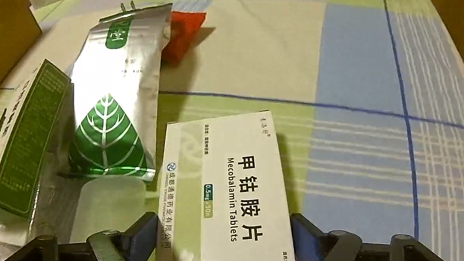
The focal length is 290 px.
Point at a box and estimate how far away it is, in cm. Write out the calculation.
Pixel: (225, 235)
Endpoints: (159, 208), (287, 208)
Size in the image = 287 - 159 = 128 px
Real size ≈ 6.0 cm
Distance = focal length * real size / size in the image = 290 * 6.0 / 128 = 13.6 cm
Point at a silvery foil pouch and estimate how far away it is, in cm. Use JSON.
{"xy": [116, 70], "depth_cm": 20.9}
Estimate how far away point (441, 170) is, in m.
0.161
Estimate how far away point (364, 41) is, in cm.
24.9
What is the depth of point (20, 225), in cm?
14.9
